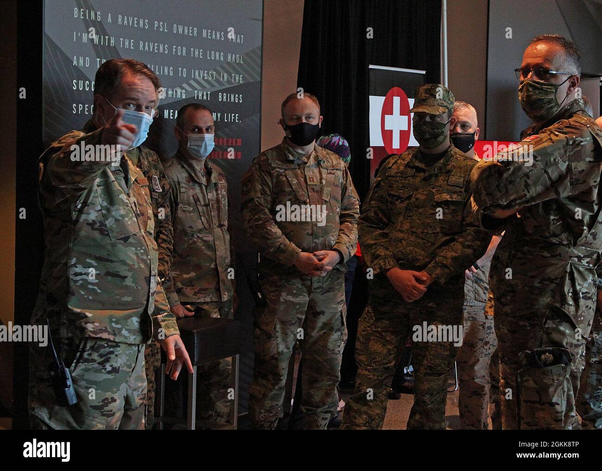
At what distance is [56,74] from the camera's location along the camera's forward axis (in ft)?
9.98

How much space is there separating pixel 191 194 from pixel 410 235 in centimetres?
124

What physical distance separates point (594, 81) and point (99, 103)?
5502mm

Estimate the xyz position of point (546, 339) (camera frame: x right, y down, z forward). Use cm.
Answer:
(87, 37, 218)

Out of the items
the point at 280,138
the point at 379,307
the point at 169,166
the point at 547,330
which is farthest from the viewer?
the point at 280,138

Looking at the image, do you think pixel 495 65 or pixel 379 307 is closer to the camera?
pixel 379 307

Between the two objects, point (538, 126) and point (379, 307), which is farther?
point (379, 307)

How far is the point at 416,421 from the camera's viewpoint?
8.97ft

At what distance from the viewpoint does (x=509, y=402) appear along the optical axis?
2.26 metres

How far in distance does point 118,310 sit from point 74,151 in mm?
503

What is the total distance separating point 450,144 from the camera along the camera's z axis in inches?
113

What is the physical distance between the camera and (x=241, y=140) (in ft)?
12.6

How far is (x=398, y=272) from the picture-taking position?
2.69 metres

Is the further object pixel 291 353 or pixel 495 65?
pixel 495 65

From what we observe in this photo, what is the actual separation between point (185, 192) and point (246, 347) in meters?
1.13

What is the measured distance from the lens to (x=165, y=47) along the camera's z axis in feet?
11.4

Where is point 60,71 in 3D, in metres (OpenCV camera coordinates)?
(-1.19, -0.81, 3.05)

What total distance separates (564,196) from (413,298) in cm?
78

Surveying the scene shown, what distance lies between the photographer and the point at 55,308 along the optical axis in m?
1.85

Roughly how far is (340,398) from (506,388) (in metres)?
2.26

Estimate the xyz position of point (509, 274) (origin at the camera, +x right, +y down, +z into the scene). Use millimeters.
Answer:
(775, 145, 2293)

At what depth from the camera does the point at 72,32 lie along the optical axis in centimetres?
309

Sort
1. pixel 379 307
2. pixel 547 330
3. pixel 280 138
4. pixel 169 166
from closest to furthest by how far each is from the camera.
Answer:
pixel 547 330 < pixel 379 307 < pixel 169 166 < pixel 280 138
